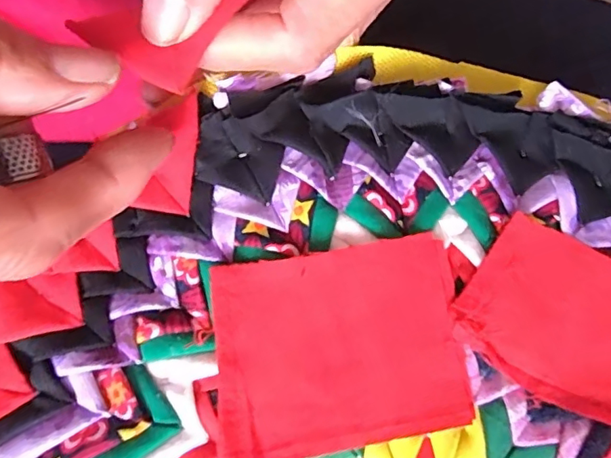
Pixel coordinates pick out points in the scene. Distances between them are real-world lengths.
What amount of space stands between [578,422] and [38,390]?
15.4 cm

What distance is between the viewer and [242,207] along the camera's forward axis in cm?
16.6

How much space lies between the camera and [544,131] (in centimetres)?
17.0

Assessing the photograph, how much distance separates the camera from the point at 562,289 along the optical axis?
0.521 ft

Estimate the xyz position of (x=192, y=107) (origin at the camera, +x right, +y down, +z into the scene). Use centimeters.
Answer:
(-3.5, -3.9, 16.2)

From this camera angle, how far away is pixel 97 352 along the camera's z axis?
15.9 centimetres

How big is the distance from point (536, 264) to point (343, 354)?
0.217ft

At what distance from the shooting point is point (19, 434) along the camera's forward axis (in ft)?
0.507

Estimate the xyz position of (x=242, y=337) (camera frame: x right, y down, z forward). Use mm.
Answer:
(-18, 31, 157)

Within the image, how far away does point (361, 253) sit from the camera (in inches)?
6.39

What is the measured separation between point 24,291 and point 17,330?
0.011 metres

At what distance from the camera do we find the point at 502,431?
0.154m

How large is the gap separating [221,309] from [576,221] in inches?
4.58

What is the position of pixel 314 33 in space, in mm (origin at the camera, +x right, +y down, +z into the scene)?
(3, -56, 141)

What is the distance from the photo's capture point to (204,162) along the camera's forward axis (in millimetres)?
165

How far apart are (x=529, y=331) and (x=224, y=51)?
0.406 ft

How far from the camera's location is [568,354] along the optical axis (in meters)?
0.155

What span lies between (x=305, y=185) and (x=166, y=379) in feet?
0.231
